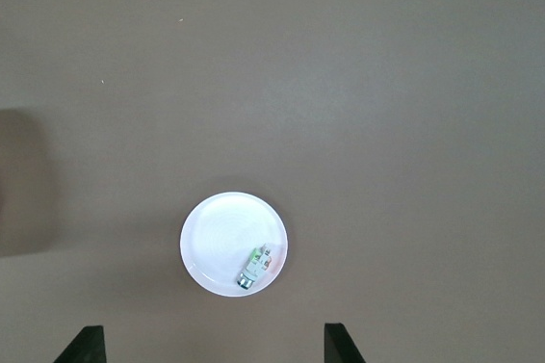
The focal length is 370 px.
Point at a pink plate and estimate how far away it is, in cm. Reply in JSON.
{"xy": [219, 238], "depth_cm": 64.8}
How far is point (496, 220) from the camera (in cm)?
63.8
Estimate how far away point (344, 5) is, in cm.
60.0
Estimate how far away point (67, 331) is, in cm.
68.3
